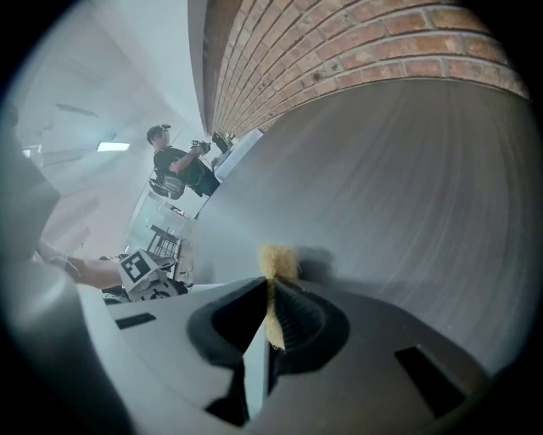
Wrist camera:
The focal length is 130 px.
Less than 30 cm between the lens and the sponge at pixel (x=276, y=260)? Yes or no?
yes
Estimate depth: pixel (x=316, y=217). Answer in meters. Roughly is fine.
Approximately 0.16 m.
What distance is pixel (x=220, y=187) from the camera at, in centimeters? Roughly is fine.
Depth: 66 cm.
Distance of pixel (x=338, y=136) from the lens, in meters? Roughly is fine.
The camera is 0.21 m from pixel (x=338, y=136).
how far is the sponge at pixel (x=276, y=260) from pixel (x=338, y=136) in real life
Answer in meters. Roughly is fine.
Just about 0.25 m.
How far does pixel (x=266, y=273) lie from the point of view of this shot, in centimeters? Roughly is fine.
About 11 cm from the camera.
